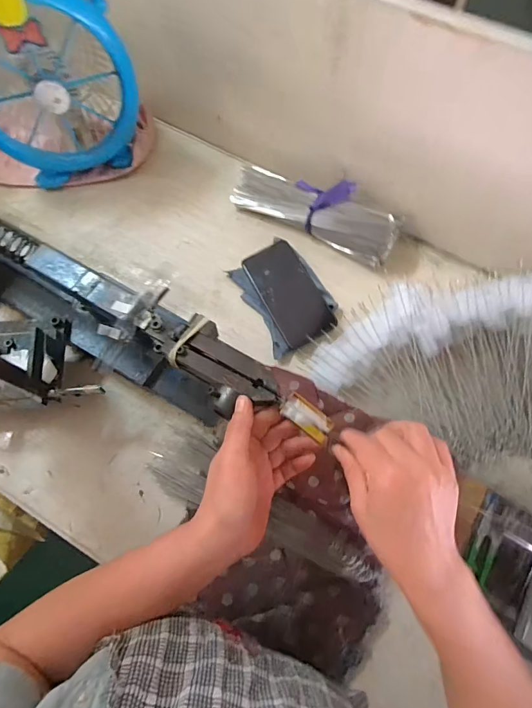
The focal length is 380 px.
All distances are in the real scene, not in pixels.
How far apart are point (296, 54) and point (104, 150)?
0.329m

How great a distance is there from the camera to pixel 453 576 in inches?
10.40

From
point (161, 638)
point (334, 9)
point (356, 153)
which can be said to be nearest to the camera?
point (161, 638)

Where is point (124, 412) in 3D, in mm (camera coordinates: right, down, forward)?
(-188, 78, 511)

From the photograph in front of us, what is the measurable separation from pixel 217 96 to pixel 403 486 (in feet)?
2.038

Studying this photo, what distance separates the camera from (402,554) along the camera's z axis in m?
0.272

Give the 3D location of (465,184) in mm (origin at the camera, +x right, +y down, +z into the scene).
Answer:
(268, -228, 515)

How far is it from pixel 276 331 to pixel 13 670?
41.9 centimetres

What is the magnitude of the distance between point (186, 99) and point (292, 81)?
0.195 meters

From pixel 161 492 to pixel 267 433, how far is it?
202 mm

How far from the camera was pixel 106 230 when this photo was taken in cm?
62.4

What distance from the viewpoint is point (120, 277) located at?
58.9 centimetres

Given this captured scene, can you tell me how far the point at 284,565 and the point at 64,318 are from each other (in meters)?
0.405

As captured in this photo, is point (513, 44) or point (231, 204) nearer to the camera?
point (513, 44)

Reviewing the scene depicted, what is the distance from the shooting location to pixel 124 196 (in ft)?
2.130

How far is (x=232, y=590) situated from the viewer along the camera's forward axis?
42.1 cm

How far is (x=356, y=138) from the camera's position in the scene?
0.532 m

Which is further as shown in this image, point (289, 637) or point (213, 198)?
point (213, 198)

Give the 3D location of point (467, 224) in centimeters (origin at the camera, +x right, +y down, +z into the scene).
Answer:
(29.2, -18.6, 55.3)

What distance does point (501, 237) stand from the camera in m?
0.536

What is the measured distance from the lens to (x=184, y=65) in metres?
0.582

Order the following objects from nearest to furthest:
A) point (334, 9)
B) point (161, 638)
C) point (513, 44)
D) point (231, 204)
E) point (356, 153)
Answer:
point (161, 638), point (513, 44), point (334, 9), point (356, 153), point (231, 204)
